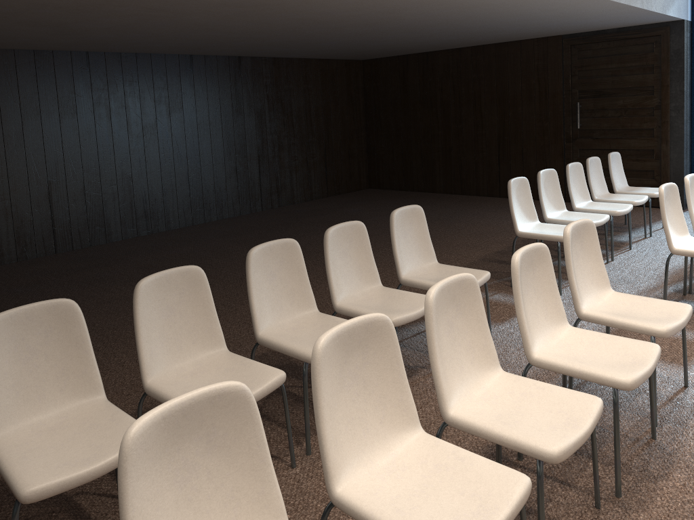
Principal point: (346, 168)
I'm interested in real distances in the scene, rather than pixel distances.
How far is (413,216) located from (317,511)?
208 centimetres

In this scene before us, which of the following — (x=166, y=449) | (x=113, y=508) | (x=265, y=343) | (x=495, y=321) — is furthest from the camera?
(x=495, y=321)

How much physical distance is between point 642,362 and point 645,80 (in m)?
6.44

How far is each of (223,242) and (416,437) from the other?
5661 millimetres

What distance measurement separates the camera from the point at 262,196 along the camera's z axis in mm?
9574

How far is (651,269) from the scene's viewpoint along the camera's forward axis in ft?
17.3

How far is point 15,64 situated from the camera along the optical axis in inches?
270

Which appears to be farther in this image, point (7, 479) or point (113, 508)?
point (113, 508)

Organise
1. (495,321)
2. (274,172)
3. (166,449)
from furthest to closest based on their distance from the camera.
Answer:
(274,172)
(495,321)
(166,449)

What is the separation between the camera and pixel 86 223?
296 inches

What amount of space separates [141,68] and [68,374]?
6.28 m

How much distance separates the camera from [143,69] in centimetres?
802

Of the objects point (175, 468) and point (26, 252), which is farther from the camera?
point (26, 252)

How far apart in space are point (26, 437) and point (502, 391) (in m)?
1.77

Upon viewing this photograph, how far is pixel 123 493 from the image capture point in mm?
1317

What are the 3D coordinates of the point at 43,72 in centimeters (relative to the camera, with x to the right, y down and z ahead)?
(-363, -114, 708)

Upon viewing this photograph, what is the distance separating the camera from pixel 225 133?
9017 mm

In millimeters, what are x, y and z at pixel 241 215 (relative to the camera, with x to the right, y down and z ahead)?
(-1640, 736, 9241)

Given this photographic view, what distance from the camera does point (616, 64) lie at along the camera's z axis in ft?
26.8

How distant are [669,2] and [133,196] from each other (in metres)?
7.14

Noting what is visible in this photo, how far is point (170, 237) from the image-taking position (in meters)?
7.87

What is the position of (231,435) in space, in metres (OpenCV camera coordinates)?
(-0.30, 0.69, 1.54)
